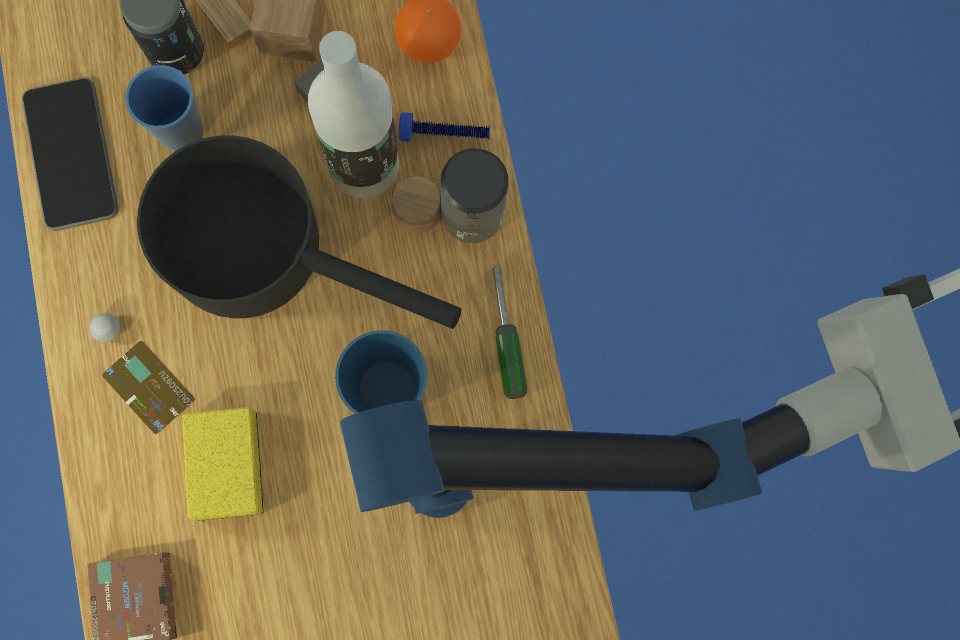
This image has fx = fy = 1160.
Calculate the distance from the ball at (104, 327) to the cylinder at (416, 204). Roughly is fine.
0.3 m
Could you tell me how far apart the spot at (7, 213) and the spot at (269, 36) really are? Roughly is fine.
1.1 m
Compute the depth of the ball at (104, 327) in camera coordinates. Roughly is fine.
1.2 m
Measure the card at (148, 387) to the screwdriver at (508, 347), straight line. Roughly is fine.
0.4 m
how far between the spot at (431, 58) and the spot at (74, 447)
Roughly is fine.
0.5 m
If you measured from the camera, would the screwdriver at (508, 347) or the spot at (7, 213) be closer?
the screwdriver at (508, 347)
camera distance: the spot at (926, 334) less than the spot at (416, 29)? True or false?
false
